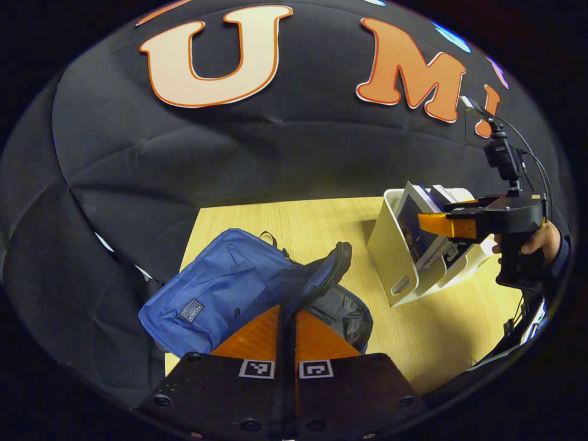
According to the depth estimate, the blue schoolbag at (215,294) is 31.9 cm from the camera.
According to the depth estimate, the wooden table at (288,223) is 59.1 cm from the camera.
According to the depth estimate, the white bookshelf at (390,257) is 40.3 cm from the camera.
